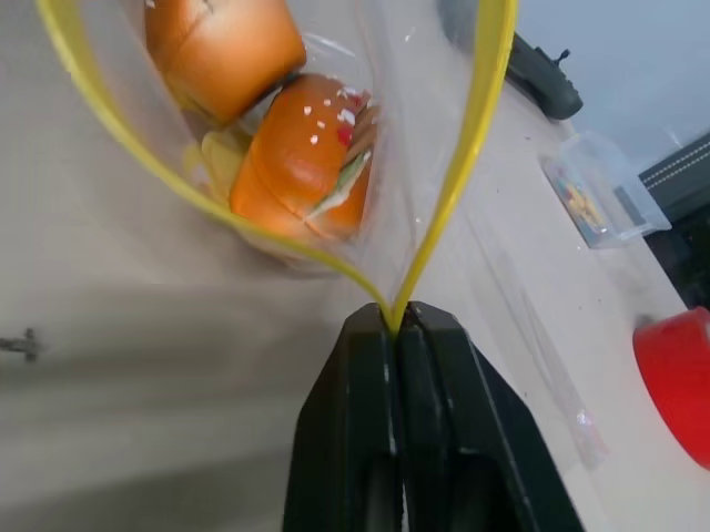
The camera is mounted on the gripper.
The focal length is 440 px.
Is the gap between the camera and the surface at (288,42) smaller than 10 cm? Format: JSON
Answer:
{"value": false}
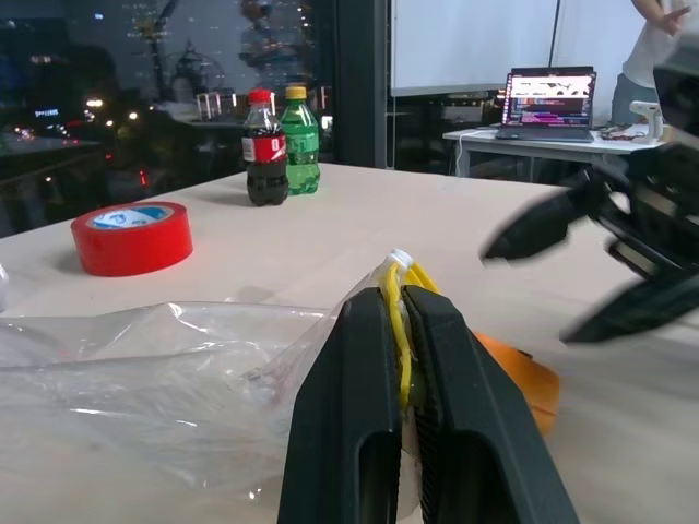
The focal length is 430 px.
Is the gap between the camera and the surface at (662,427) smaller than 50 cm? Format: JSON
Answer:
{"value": true}
